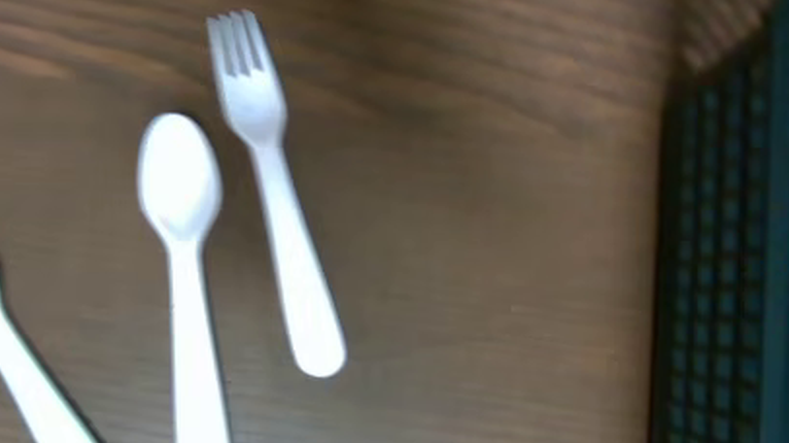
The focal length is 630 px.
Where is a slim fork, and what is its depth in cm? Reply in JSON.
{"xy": [249, 86], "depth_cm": 27.7}
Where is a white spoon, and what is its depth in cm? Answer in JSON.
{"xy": [179, 175], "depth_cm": 27.0}
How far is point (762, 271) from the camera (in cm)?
21.6
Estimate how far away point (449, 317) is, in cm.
28.8
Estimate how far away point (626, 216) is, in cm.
29.6
